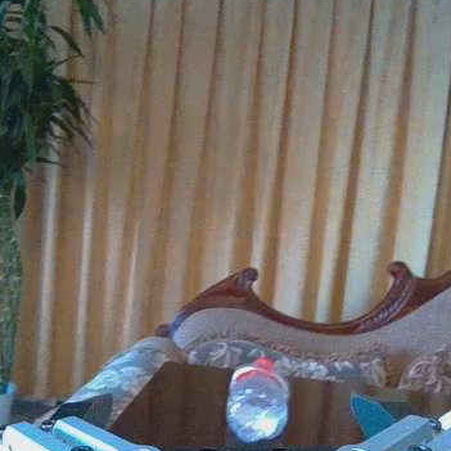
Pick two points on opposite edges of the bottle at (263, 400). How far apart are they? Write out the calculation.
Actual span ~ 6.5 cm
Edges: (226, 400), (287, 400)
Span in the image = 287 - 226 = 61 px
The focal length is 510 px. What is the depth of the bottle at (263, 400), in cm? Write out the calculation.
Depth = focal length * actual span / span in the image = 510 * 6.5 / 61 = 54.3 cm
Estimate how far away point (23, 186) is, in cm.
205.3
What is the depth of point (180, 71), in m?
2.451
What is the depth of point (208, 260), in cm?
252.8
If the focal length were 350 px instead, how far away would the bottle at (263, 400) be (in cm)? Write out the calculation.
Depth = focal length * actual span / span in the image = 350 * 6.5 / 61 = 37.3 cm
